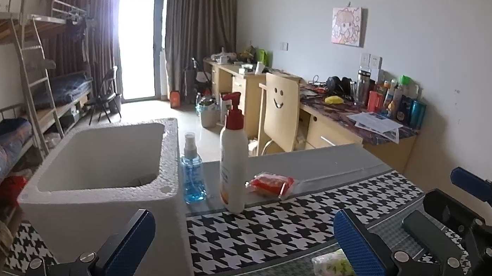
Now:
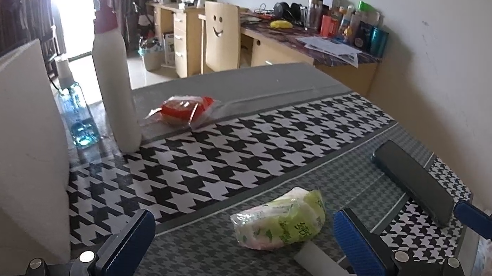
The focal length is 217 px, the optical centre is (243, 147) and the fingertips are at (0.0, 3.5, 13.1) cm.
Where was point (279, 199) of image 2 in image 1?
[340, 249]
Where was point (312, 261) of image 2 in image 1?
out of view
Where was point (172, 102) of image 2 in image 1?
[264, 178]
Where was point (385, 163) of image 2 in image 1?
[410, 228]
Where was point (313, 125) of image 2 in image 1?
[361, 200]
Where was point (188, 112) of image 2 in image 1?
[278, 188]
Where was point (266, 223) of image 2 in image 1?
[334, 262]
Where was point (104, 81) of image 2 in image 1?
[232, 165]
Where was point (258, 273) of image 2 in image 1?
out of view
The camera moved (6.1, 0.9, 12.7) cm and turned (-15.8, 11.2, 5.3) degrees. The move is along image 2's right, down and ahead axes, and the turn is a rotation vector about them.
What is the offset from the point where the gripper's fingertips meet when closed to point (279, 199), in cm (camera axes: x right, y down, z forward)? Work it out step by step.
In image 1: (340, 249)
Lens distortion: too large to triangulate
Depth ≈ 19.8 cm
Right of the camera = (x - centre x) * depth / focal length = (279 - 243) * 19.8 / 217 = 3.3 cm
Down from the camera = (y - centre y) * depth / focal length = (199 - 147) * 19.8 / 217 = 4.7 cm
Offset = (right, down, depth) - fingertips = (3.3, 4.7, 19.8) - (0.0, 3.5, 13.1) = (3.3, 1.2, 6.7) cm
Would closing now pinch that exact spot? no
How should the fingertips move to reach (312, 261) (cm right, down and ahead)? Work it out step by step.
In image 1: out of view, so can't triangulate
Depth ≈ 15.9 cm
Right of the camera ≈ 5.8 cm
Down from the camera ≈ 9.6 cm
Offset = (right, down, depth) - fingertips = (5.8, 9.6, 15.9) - (0.0, 3.5, 13.1) = (5.8, 6.1, 2.8) cm
Would closing now pinch that exact spot? no
